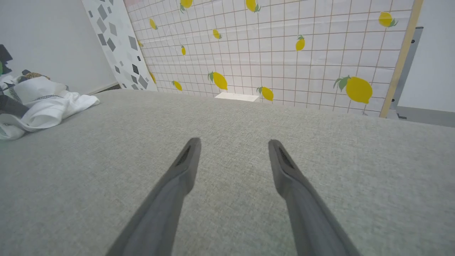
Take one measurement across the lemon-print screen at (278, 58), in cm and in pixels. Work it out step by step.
True span ≈ 123.4 cm
Edge pixels: (144, 58), (397, 58)
Apparent span = 397 - 144 = 253 px
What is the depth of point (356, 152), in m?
0.152
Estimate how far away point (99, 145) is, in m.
0.222
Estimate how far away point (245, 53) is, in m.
0.752
